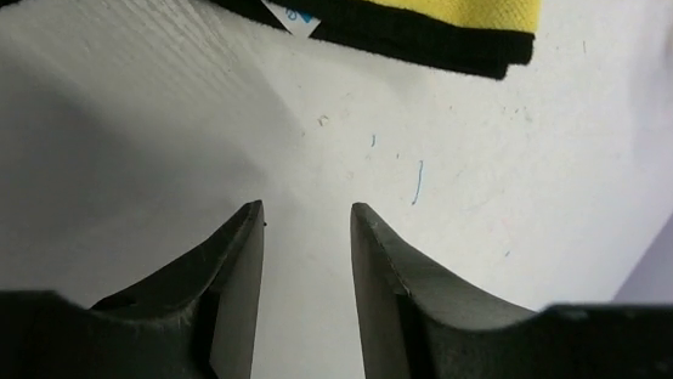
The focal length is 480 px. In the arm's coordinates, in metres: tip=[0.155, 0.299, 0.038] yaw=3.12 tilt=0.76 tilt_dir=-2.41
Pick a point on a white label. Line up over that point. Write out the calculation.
White label: at (297, 22)
Spot straight below the gripper: (256, 179)
Error right in the picture ≈ 0.011 m
Error up in the picture ≈ 0.055 m
Picture right, in the arm's axes = (cos(yaw), sin(yaw)) = (cos(3.12), sin(3.12)) = (-1.000, 0.022)
Picture up, in the arm's axes = (-sin(yaw), cos(yaw)) = (-0.022, -1.000)
Move = error right × picture right + error up × picture up = 0.011 × (-1.000, 0.022) + 0.055 × (-0.022, -1.000) = (-0.012, -0.055) m
New position = tip + move = (0.155, 0.299) + (-0.012, -0.055) = (0.143, 0.244) m
Distance to move = √((-0.012)² + (-0.055)²) = 0.056 m
Lined up to begin with (within 0.02 m)? 0.056 ≥ 0.02, so no
